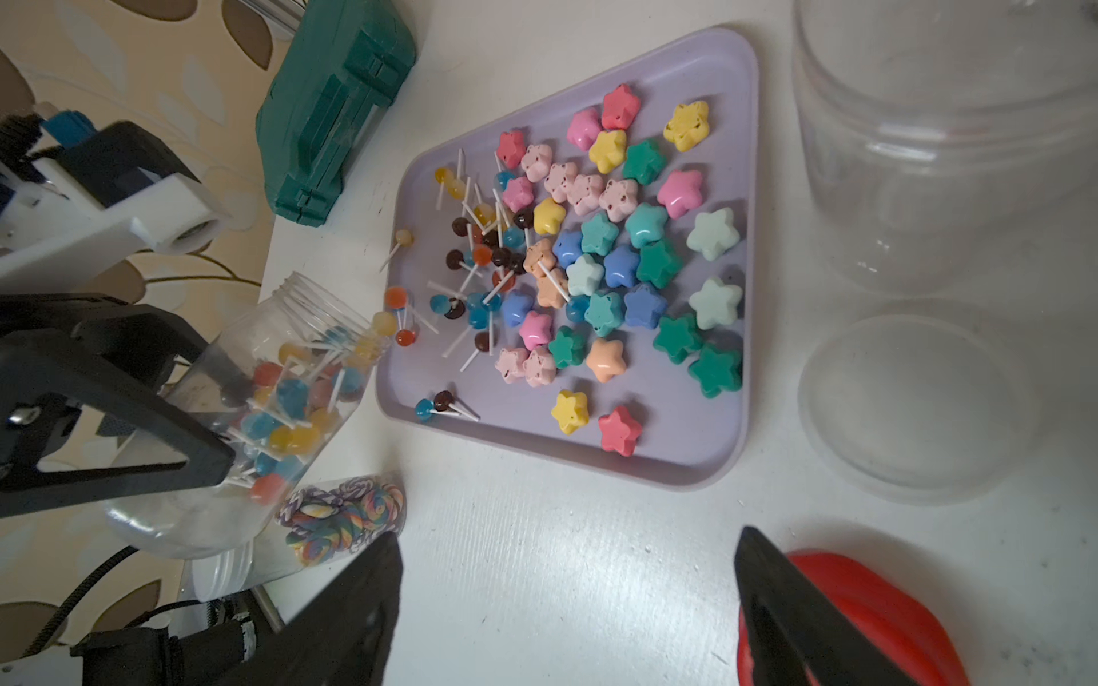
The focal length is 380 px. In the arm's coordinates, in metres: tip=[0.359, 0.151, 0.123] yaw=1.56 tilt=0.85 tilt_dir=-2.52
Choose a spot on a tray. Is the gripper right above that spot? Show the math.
Tray: at (683, 439)
Spot straight below the gripper: (688, 489)
Gap right in the picture ~ -0.003 m
Gap up in the picture ~ 0.021 m
Picture right, in the arm's axes = (cos(yaw), sin(yaw)) = (cos(1.56), sin(1.56)) = (0.011, 1.000)
Picture up, in the arm's axes = (-sin(yaw), cos(yaw)) = (-1.000, 0.011)
Move = gap right * picture right + gap up * picture up = -0.003 * (0.011, 1.000) + 0.021 * (-1.000, 0.011) = (-0.021, -0.003) m
Goal = tip + move = (0.359, 0.151) + (-0.021, -0.003) = (0.338, 0.148) m
Distance to move = sqrt((-0.021)**2 + (-0.003)**2) = 0.021 m
Lined up (within 0.02 m)? 0.021 >= 0.02, so no
